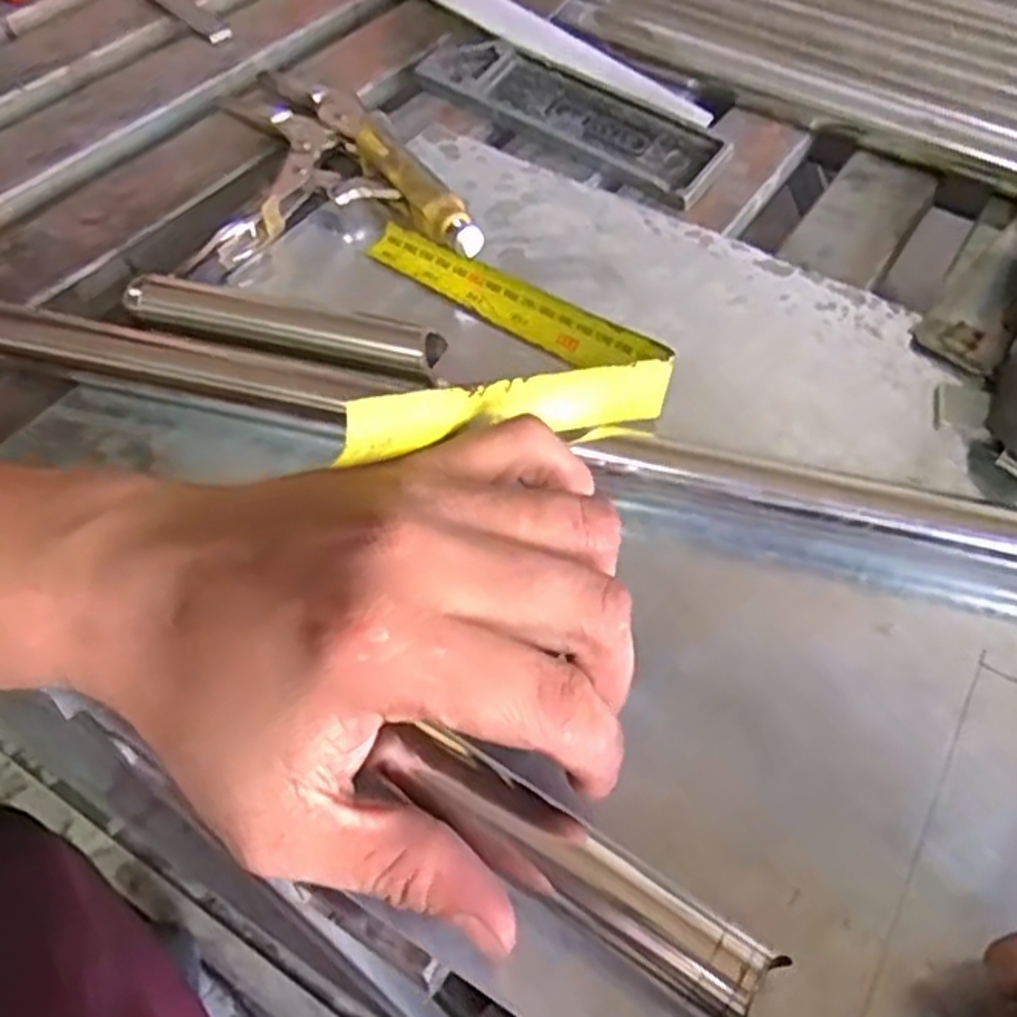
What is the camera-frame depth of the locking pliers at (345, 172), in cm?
45.8
